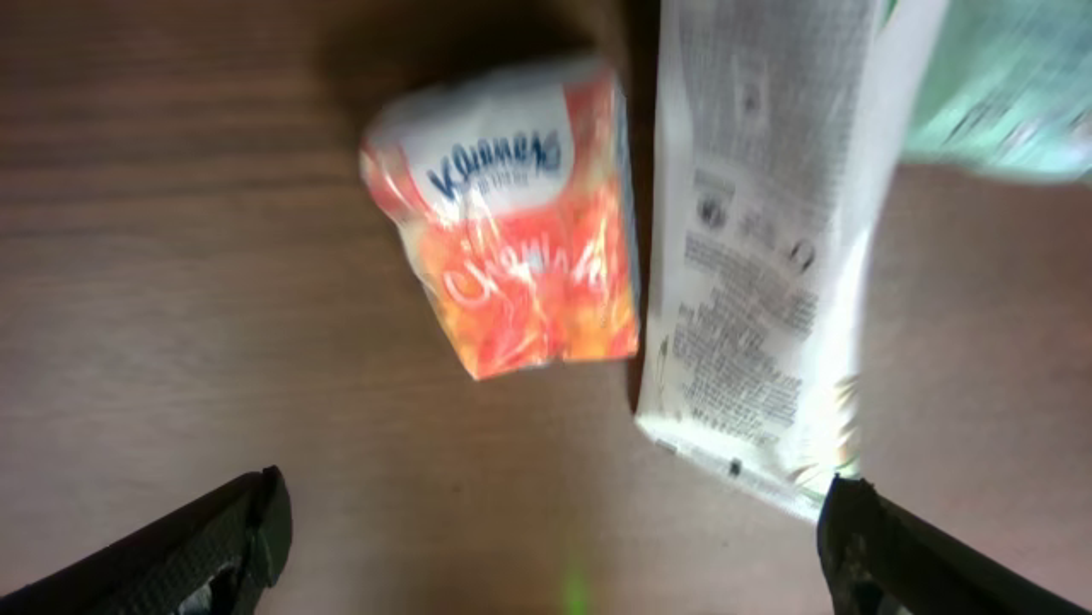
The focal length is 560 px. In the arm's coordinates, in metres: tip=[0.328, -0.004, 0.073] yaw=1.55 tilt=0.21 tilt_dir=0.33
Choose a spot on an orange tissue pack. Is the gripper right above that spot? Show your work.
Orange tissue pack: at (495, 154)
Spot straight below the gripper: (526, 313)
Gap right in the image ~ -0.006 m
Gap up in the image ~ 0.044 m
Image right, in the arm's axes = (cos(yaw), sin(yaw)) = (cos(1.55), sin(1.55)) = (0.021, 1.000)
Image up, in the arm's axes = (-sin(yaw), cos(yaw)) = (-1.000, 0.021)
Move = gap right * image right + gap up * image up = -0.006 * (0.021, 1.000) + 0.044 * (-1.000, 0.021) = (-0.044, -0.005) m
Goal = tip + move = (0.328, -0.004) + (-0.044, -0.005) = (0.284, -0.009) m
Distance to move = sqrt((-0.044)**2 + (-0.005)**2) = 0.044 m
Lined up (within 0.02 m)? 0.044 >= 0.02, so no
